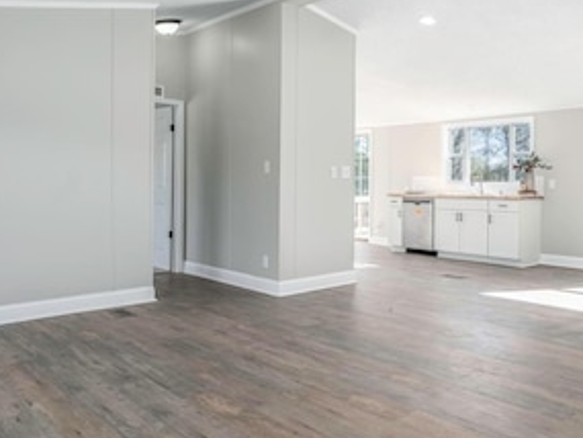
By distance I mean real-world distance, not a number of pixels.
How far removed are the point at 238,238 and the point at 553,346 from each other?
10.7 feet

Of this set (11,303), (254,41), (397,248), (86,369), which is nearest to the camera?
(86,369)

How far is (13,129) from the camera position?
4.57 m

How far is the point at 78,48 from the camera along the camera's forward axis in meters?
4.78

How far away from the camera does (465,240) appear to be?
25.8 ft

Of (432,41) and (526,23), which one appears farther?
(432,41)

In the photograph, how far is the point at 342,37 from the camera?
5845 millimetres

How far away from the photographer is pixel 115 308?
16.5 feet

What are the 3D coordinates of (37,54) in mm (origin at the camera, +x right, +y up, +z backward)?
(-1966, 1311, -4628)

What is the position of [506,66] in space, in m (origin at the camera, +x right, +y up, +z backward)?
(2.47, 1.74, -6.18)

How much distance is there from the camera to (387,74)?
7.19m

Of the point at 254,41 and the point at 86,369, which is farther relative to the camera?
the point at 254,41

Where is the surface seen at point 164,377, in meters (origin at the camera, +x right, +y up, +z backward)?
(-0.69, -0.87, -3.34)

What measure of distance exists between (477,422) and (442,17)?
3.94 meters

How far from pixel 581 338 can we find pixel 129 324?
331 cm

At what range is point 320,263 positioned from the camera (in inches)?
226

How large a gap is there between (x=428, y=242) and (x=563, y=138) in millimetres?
2423

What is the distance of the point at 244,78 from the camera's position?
575 cm

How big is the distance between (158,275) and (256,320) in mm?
2389

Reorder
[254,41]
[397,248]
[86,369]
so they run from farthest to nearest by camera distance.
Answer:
[397,248] → [254,41] → [86,369]

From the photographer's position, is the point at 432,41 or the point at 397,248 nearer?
the point at 432,41

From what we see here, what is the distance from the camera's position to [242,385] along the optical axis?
125 inches

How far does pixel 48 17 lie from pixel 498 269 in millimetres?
5702
